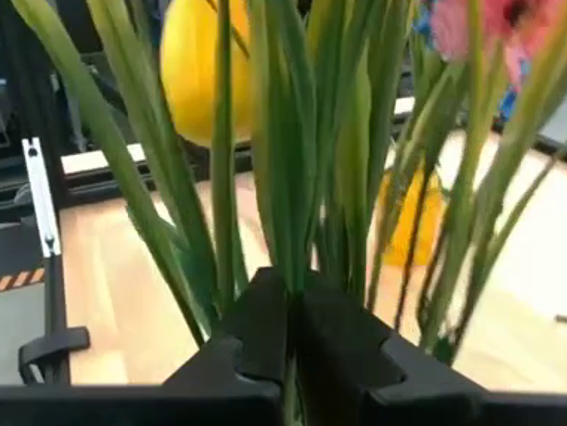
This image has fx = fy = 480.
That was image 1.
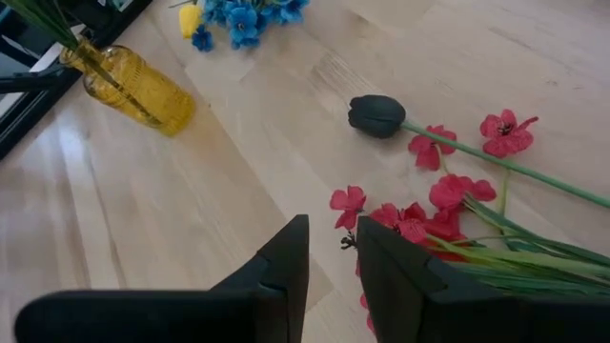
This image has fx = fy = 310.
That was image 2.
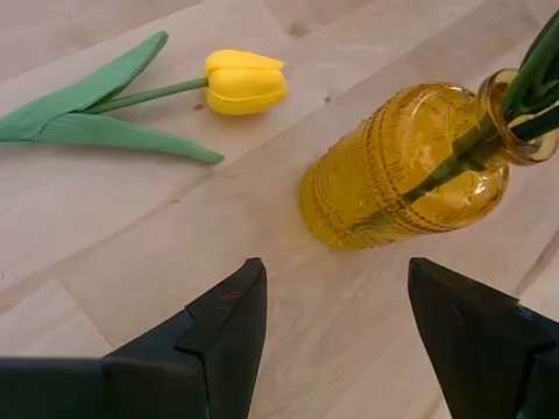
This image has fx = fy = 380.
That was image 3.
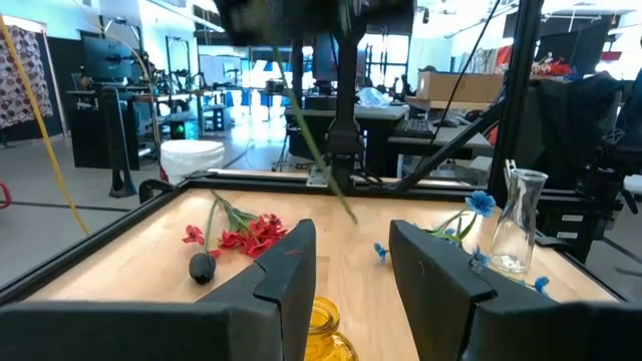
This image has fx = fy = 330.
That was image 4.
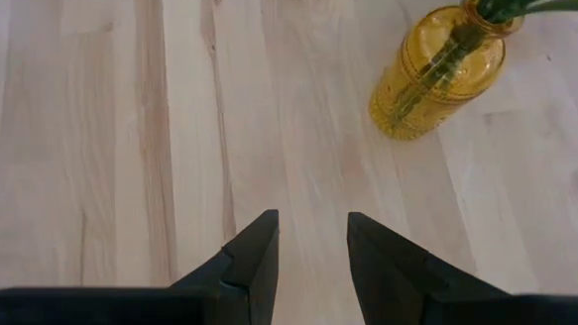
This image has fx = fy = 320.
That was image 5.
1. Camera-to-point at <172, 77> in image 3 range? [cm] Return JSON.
{"estimate_cm": 21.7}
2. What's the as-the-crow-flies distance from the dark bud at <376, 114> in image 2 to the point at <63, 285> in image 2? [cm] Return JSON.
{"estimate_cm": 41.9}
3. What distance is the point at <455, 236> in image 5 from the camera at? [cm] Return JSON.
{"estimate_cm": 26.1}
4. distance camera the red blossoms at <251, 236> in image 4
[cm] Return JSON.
{"estimate_cm": 50.3}
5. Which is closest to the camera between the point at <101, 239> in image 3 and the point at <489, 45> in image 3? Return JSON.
{"estimate": "point at <101, 239> in image 3"}
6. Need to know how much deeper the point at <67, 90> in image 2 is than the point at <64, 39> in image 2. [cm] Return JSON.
{"estimate_cm": 27.1}
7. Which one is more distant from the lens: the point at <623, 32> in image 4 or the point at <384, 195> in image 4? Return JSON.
{"estimate": "point at <623, 32> in image 4"}
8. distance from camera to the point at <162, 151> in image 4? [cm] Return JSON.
{"estimate_cm": 247.0}
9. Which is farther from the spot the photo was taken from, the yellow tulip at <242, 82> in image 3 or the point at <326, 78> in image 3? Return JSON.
{"estimate": "point at <326, 78> in image 3"}
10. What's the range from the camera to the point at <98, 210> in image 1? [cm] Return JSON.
{"estimate_cm": 64.2}
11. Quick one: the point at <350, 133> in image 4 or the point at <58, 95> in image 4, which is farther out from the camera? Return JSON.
{"estimate": "point at <58, 95> in image 4"}
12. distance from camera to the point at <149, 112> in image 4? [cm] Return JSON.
{"estimate_cm": 443.3}
